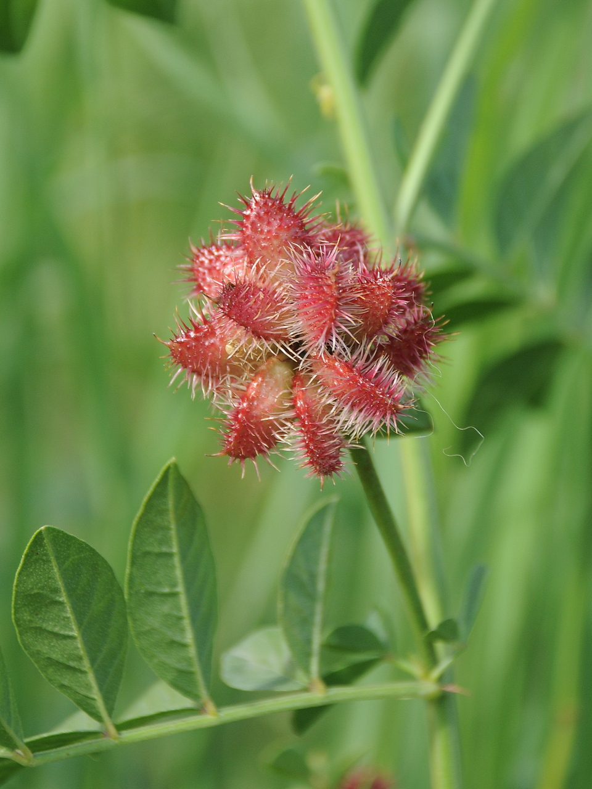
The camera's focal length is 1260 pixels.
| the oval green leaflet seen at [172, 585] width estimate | 1.0 centimetres |
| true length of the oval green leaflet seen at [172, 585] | 2.6 centimetres |
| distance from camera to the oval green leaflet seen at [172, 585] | 13.9 centimetres |
